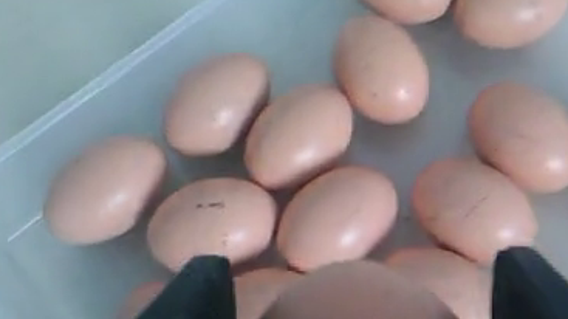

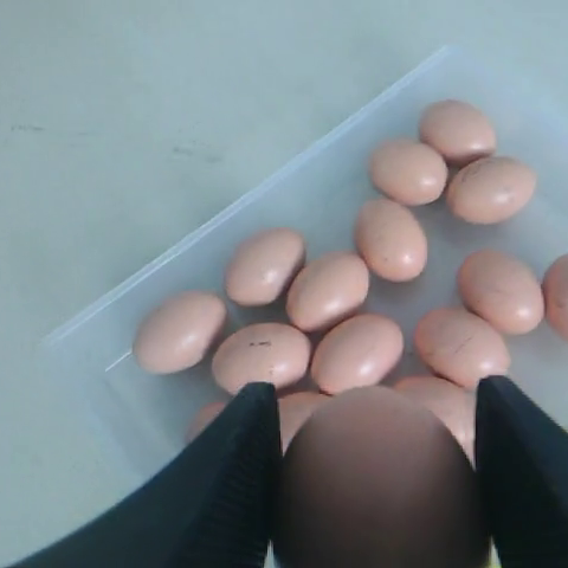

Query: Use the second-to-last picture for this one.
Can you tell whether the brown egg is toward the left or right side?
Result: Left.
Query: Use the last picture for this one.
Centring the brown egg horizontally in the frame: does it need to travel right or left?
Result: Right.
